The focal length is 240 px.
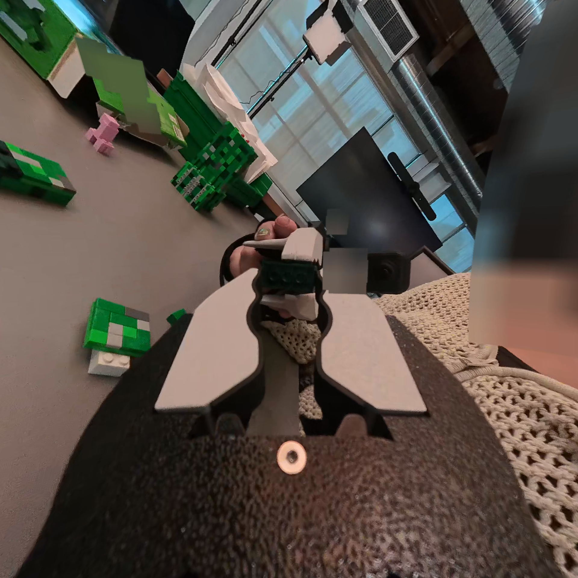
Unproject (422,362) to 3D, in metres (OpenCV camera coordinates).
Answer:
(0.041, 0.023, 0.075)

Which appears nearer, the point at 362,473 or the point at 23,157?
the point at 362,473

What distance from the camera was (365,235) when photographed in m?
2.948

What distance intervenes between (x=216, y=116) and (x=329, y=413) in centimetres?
70.2

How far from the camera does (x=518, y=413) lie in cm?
15.4

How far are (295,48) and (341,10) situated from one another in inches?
96.28

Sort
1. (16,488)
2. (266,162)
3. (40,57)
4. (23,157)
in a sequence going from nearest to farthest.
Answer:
(16,488) → (23,157) → (40,57) → (266,162)

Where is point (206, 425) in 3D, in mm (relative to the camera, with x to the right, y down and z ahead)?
(-22, 36, 64)

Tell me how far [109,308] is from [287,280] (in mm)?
110

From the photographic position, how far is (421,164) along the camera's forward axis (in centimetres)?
384.1

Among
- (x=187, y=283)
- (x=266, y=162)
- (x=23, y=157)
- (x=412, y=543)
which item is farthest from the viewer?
(x=266, y=162)

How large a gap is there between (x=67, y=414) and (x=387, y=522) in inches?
5.58

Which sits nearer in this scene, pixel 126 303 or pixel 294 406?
pixel 126 303

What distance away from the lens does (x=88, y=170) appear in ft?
0.842

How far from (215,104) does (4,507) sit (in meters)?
0.694

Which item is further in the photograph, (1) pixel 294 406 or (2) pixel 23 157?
(1) pixel 294 406

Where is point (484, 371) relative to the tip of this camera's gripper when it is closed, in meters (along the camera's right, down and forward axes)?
(0.150, 0.072, 0.043)

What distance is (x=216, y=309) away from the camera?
0.316ft

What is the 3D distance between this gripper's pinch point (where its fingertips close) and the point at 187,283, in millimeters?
164

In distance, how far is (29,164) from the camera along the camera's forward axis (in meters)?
0.173

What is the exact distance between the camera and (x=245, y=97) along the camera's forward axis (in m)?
3.695

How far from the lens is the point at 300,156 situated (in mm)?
3961

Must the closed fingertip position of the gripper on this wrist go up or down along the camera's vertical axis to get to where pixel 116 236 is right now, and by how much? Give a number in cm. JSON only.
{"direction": "up", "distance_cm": 3.9}

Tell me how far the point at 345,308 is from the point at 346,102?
4.696 metres

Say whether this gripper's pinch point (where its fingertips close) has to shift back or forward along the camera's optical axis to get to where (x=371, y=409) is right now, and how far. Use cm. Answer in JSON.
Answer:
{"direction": "back", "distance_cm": 8.1}

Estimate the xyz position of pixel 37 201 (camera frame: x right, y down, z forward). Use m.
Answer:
(-0.186, -0.065, 0.179)

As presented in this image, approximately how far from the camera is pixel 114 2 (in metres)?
2.516
